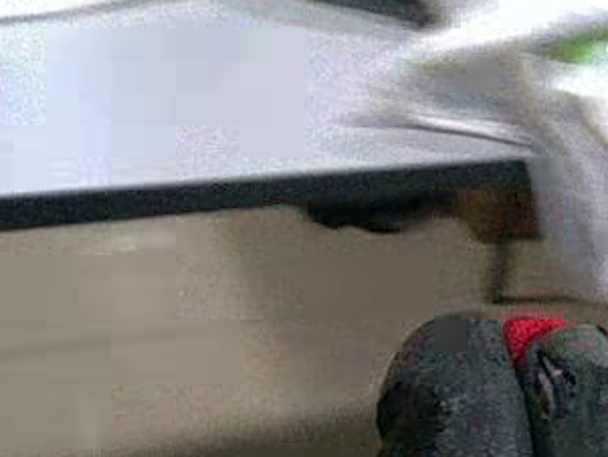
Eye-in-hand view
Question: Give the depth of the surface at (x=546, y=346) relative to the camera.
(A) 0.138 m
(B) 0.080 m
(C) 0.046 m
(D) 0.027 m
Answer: B

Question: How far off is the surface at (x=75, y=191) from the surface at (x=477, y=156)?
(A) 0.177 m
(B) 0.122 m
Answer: A

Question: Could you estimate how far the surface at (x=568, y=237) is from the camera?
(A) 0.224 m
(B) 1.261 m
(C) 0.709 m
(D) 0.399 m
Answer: D

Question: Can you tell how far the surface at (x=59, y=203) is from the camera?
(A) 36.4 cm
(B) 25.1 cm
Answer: A

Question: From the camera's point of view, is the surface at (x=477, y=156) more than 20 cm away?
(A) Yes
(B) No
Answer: A

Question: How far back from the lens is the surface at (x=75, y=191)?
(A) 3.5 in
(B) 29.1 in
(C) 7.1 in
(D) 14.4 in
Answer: D

